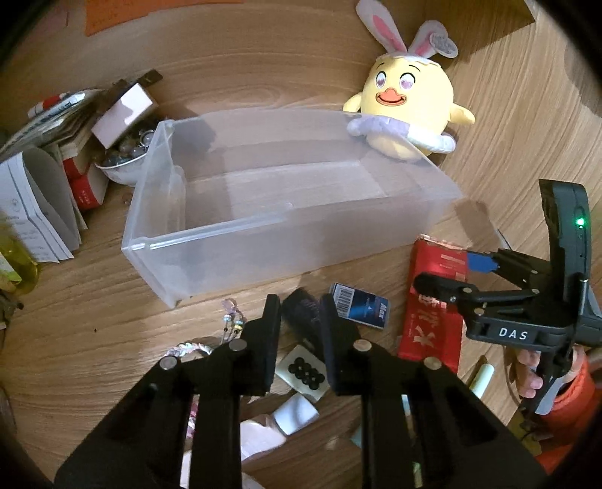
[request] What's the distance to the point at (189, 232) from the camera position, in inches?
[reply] The point at (189, 232) sits about 4.2 in away.
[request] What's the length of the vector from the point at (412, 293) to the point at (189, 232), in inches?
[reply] That's roughly 6.6 in.
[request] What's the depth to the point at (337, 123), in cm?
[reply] Maybe 25.4 cm.
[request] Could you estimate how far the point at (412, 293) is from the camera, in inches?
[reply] Depth: 6.7 in.
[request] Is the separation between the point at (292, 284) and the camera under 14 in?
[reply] Yes.
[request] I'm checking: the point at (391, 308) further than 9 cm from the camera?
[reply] Yes.
